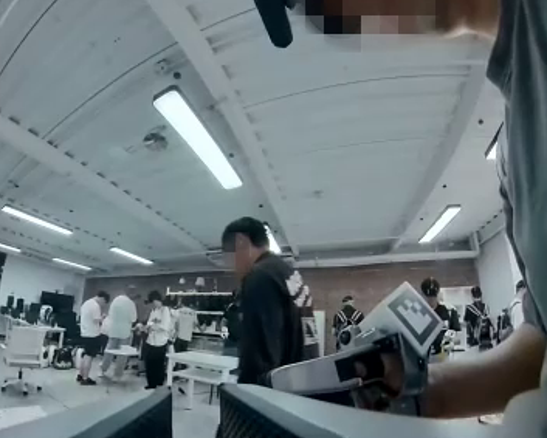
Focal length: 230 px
Which of the surface at x=72, y=276 and the surface at x=151, y=381 is at the greater distance from the camera?
the surface at x=72, y=276
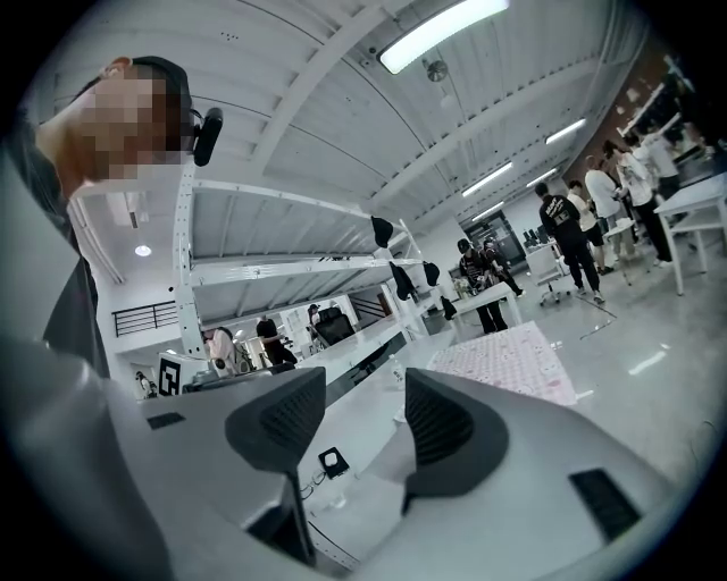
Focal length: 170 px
Which of the surface at x=442, y=167 and the surface at x=416, y=188 is at the greater distance from the camera?
the surface at x=416, y=188
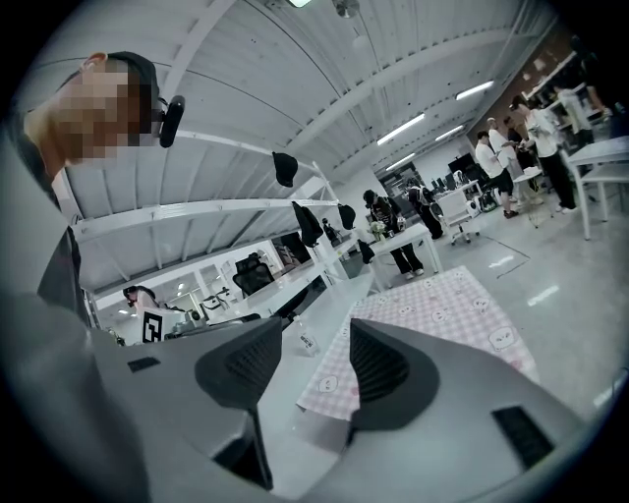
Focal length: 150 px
Which of the surface at x=336, y=149 and the surface at x=335, y=129 is at the greater distance from the camera?
the surface at x=336, y=149
